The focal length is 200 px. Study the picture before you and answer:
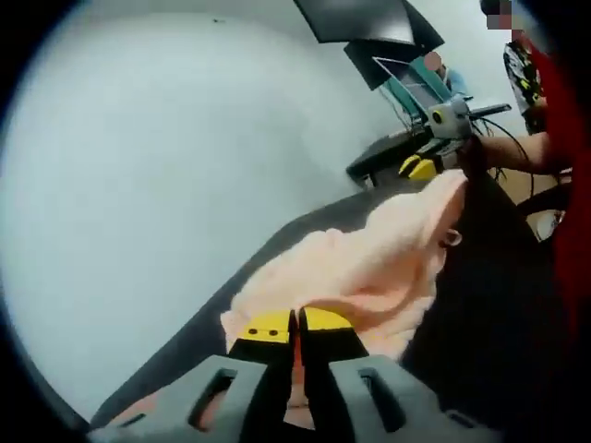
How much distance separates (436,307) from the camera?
0.130m

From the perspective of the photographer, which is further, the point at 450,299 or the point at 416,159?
the point at 416,159

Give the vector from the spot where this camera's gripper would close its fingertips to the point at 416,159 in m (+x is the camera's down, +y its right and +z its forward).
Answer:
(-0.156, 0.202, 0.158)

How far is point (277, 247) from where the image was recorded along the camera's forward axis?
0.579m

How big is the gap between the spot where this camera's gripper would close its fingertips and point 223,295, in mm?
434

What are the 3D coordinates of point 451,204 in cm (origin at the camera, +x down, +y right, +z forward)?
(-1.6, 14.2, 14.4)

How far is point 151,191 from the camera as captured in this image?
1.464ft

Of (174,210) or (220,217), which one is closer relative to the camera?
(174,210)

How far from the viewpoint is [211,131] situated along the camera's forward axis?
585 millimetres

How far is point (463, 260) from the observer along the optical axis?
0.147 meters

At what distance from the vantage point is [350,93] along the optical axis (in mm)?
1067

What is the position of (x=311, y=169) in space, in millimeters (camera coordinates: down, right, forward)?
(-237, 50, 881)

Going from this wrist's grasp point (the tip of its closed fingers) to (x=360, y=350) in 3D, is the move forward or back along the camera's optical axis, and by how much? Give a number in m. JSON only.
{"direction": "back", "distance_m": 0.060}

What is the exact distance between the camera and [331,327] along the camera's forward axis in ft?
0.274

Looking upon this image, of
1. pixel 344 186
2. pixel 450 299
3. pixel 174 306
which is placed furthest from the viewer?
pixel 344 186

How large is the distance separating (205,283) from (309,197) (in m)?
0.547

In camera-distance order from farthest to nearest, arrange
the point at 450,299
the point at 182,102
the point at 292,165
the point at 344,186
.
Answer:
1. the point at 344,186
2. the point at 292,165
3. the point at 182,102
4. the point at 450,299

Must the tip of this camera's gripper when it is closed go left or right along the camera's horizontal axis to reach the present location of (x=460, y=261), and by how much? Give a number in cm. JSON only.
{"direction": "right", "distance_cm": 16.8}

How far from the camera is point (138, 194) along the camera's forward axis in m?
0.415

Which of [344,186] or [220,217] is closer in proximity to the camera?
[220,217]

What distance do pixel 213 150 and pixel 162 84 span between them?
0.386m

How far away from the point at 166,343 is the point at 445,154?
2.522 feet

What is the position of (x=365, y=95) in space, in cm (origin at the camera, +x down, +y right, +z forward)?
(-90.3, 46.4, 114.5)

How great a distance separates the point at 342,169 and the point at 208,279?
0.851 m

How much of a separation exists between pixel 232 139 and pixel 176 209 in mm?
320

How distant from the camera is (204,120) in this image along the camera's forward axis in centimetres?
56.9

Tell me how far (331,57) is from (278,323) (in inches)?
58.88
